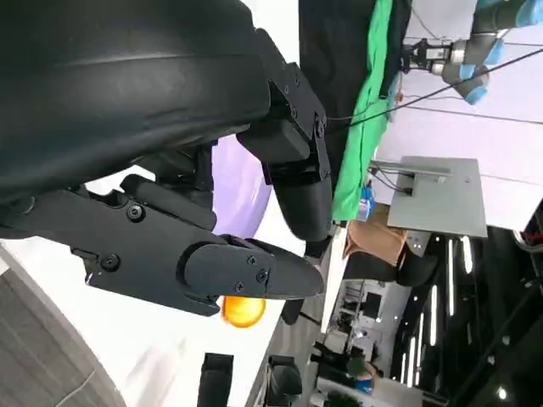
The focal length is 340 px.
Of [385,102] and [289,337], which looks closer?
[385,102]

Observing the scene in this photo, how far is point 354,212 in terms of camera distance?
1.030 meters

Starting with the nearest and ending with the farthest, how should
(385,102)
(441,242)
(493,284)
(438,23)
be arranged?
(385,102) → (438,23) → (493,284) → (441,242)

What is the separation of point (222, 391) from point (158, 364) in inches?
3.55

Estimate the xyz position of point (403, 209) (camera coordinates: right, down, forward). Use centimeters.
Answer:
(52.6, 2.1, 137.9)

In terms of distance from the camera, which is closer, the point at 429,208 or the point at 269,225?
the point at 269,225

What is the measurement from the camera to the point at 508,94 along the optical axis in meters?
1.867

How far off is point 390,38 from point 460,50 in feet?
0.793

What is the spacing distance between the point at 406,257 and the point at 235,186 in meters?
1.821

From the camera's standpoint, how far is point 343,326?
5.574 metres

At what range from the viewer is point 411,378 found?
504.7 centimetres

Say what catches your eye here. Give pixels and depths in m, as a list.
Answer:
- bread (243, 311): 0.448 m
- plate (242, 182): 0.436 m

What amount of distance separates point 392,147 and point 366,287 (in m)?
3.775

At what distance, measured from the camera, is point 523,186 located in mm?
2094

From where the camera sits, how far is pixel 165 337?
0.328 metres

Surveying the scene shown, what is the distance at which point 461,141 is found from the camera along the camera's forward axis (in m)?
2.107

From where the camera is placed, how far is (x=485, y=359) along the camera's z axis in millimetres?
3451

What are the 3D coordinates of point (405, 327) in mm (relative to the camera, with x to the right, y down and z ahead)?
(2074, 1986, 5337)
